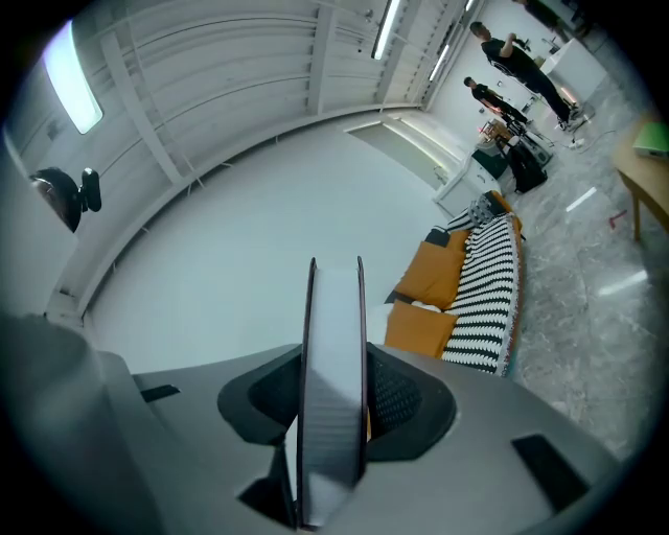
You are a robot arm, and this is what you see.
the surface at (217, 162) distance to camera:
119.5 cm
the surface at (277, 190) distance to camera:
132.2 cm
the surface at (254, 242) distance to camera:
111.0 cm
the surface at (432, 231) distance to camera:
137.4 cm
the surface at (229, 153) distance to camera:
122.5 cm
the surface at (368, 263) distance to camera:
119.3 cm
